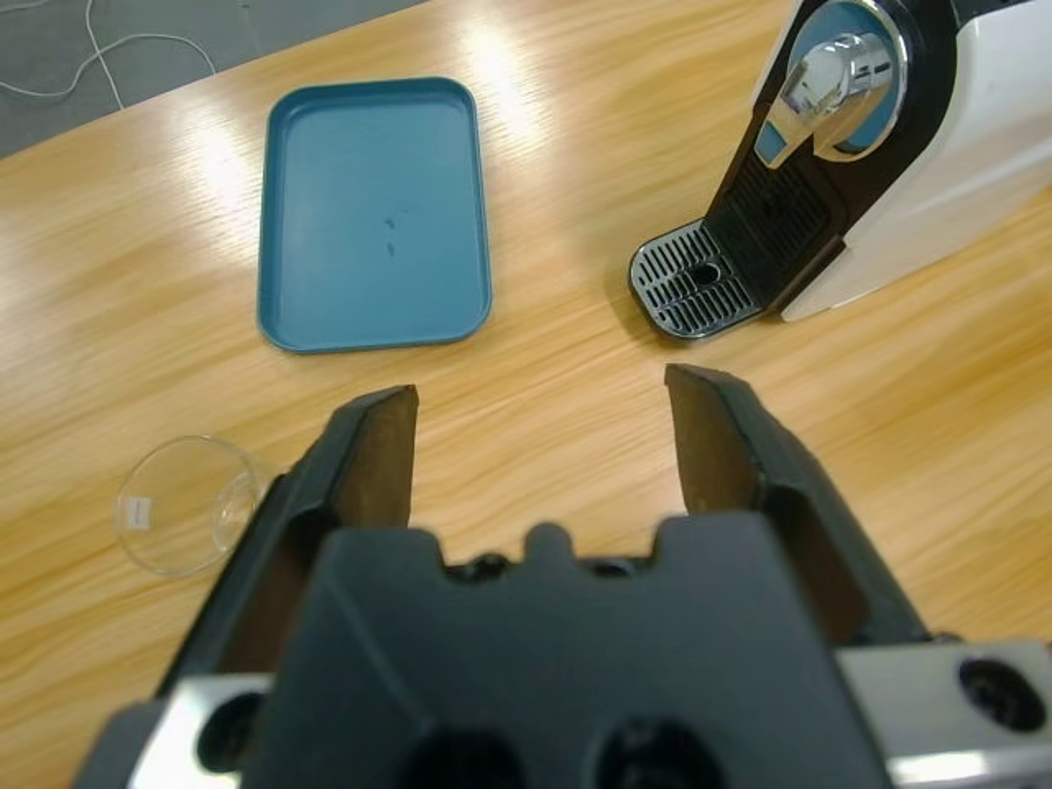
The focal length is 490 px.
Please tell me the depth of the blue tray located at <373, 250> as seen from the camera.
[A] 46.2 inches
[B] 26.0 inches
[C] 82.1 inches
[D] 14.6 inches
D
Say how far the blue tray located at <373, 250> is from the grate located at <692, 291>.
[A] 13.7 inches
[B] 9.4 inches
B
Estimate the camera's range to the grate located at <692, 291>.
[A] 13.5 inches
[B] 8.2 inches
A
Can the hand, opened 4 inches, get around the blue tray located at <373, 250>?
[A] Yes
[B] No
B
